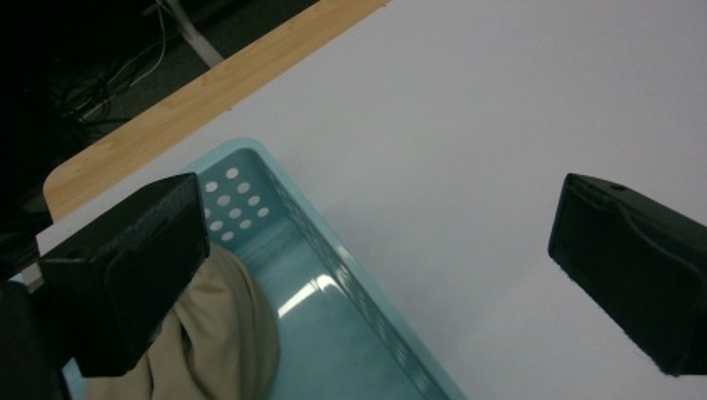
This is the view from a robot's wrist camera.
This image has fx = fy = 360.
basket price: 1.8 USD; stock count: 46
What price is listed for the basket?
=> The basket is listed at 1.8 USD.
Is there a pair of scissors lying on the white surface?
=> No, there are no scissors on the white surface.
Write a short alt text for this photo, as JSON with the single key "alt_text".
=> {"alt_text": "Two black gripper jaws above a light blue plastic basket holding a beige cloth, on a white-covered table"}
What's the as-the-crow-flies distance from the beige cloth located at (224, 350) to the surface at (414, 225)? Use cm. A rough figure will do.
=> 15
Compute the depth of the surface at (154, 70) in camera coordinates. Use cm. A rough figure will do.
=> 153
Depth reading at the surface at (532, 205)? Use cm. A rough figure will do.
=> 26
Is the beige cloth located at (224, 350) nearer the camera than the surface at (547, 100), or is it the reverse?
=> beige cloth located at (224, 350)
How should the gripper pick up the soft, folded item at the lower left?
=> Pinch a raised fold gently between the jaws and lift it straight up so it doesn't snag.
